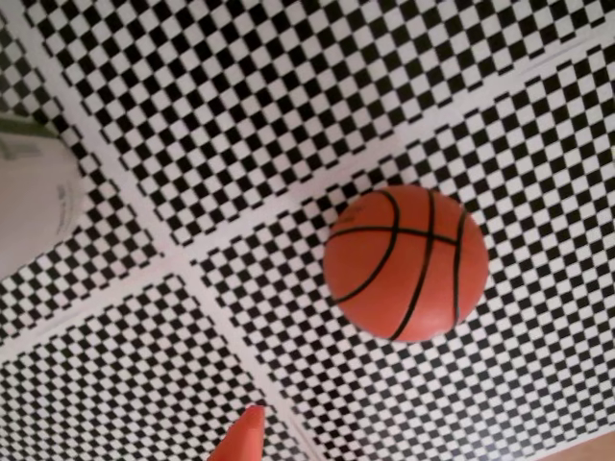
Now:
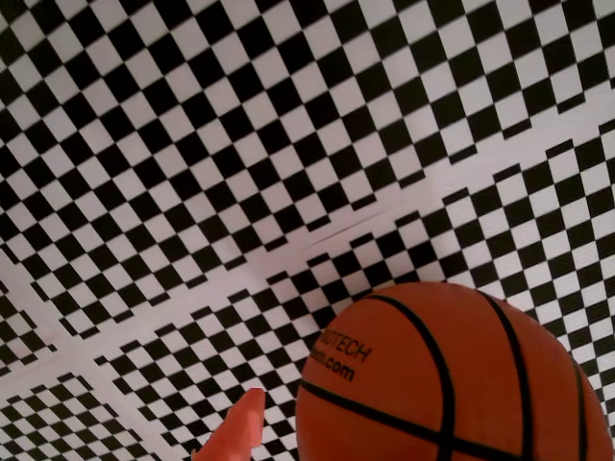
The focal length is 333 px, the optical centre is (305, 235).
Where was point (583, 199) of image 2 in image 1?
[489, 143]
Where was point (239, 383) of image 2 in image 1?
[282, 277]
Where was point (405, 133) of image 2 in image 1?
[381, 107]
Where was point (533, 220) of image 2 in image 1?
[460, 157]
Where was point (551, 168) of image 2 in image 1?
[467, 125]
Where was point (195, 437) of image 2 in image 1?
[252, 319]
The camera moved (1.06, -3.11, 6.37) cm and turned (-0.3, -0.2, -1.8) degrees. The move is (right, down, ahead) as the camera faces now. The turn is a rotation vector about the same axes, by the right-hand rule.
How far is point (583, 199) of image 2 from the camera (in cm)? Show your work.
Same point in image 1: (489, 143)
Lens distortion: small
Without the rotation = (489, 143) rotated by (0.3, 0.2, 1.8) degrees = (494, 147)
Shift in x = 494 - 583 = -89 px
Pixels from centre = 494 - 305 = 189 px
Depth = (focal length × move right - pixels from centre × move ahead) / shift = (333 × 1.06 - 189 × 6.37) / (-89) = (352.98 - 1203.93) / (-89) = -850.95 / (-89) = 9.6 cm
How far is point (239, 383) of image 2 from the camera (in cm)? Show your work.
Same point in image 1: (282, 277)
Lens distortion: small
Without the rotation = (282, 277) rotated by (0.3, 0.2, 1.8) degrees = (282, 274)
Shift in y = 274 - 383 = -109 px
Pixels from centre = 274 - 235 = 39 px
Depth = (focal length × move down - pixels from centre × move ahead) / shift = (333 × (-3.11) - 39 × 6.37) / (-109) = (-1035.63 - 248.43) / (-109) = -1284.06 / (-109) = 11.8 cm
